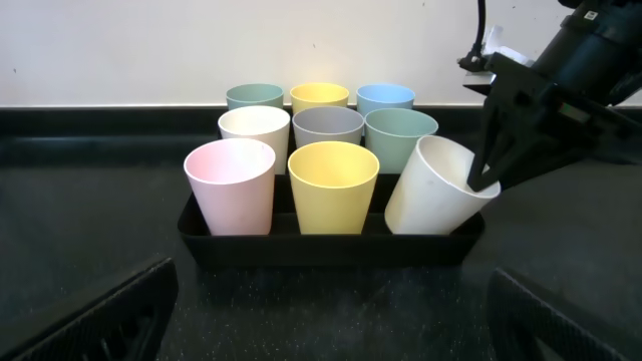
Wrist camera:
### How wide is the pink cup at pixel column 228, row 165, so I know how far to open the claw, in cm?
6.4 cm.

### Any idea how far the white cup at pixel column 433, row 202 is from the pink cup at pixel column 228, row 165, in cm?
18.4 cm.

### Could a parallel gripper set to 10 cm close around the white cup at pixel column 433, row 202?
Yep.

